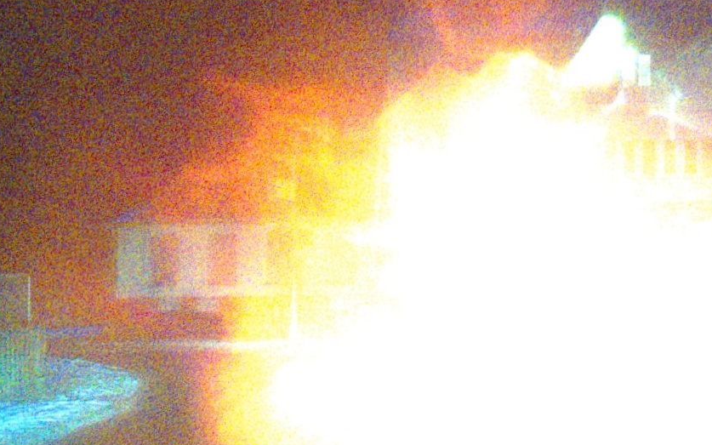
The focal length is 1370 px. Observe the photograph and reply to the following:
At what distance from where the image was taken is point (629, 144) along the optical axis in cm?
4951

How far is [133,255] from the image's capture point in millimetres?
53478

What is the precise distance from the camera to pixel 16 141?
227 feet

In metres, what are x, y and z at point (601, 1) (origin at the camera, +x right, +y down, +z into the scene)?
(9.38, -8.09, 52.18)

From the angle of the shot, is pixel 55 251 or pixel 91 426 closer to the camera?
pixel 91 426

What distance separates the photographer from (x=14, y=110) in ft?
233

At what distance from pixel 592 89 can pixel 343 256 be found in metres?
10.9

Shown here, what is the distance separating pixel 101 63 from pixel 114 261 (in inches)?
430

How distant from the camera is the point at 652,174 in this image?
161 feet

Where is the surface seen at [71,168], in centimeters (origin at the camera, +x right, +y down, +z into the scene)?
(-1366, -241, 6946)

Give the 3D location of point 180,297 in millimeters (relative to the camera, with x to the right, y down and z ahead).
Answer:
(-6476, 2707, 52779)

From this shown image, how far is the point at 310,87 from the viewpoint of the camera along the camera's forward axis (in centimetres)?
7578

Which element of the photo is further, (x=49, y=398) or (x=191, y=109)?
(x=191, y=109)

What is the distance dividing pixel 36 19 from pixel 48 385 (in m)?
61.7

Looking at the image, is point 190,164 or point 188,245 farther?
point 190,164

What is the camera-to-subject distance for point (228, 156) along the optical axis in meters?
70.9

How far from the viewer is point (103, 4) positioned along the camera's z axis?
7886cm

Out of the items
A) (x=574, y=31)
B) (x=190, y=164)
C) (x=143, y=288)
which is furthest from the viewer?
(x=190, y=164)

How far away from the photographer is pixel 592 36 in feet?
163

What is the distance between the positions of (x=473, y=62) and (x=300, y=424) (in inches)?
1467

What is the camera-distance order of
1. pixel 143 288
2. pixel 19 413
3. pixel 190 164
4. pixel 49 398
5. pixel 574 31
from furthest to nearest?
pixel 190 164 > pixel 143 288 > pixel 574 31 > pixel 49 398 > pixel 19 413

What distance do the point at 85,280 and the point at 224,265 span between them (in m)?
13.3

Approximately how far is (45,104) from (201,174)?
26.9ft
